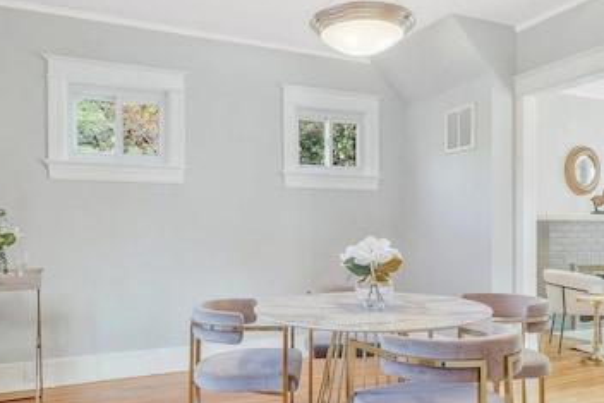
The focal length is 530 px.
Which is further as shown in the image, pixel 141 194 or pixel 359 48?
pixel 141 194

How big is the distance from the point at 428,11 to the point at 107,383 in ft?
11.8

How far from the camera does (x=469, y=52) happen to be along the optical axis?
419 centimetres

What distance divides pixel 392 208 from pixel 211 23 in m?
2.27

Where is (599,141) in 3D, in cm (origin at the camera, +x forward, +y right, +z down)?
(650, 362, -71)

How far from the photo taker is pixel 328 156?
488 centimetres

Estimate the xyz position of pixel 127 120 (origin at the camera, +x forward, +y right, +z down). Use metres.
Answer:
(4.19, -1.36, -0.62)

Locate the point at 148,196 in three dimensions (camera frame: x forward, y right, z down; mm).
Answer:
(4093, -1185, -30)

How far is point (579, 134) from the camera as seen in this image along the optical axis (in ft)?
20.9

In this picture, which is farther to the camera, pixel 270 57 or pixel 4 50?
pixel 270 57

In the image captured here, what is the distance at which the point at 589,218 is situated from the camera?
6006 millimetres

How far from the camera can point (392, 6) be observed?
241 centimetres

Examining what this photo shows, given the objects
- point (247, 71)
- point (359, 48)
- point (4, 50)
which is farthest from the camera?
point (247, 71)

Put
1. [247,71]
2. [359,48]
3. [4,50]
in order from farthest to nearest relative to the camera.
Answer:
[247,71], [4,50], [359,48]

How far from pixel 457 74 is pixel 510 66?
1.34ft

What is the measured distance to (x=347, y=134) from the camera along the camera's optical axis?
5.00 m

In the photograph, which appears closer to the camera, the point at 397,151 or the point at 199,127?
the point at 199,127

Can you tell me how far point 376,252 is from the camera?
92.0 inches

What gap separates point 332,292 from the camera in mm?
3110

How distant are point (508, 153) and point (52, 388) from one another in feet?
12.7

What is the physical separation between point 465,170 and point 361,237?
3.56 ft

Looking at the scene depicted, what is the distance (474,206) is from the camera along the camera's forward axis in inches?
170

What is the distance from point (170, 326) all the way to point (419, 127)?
9.30 feet
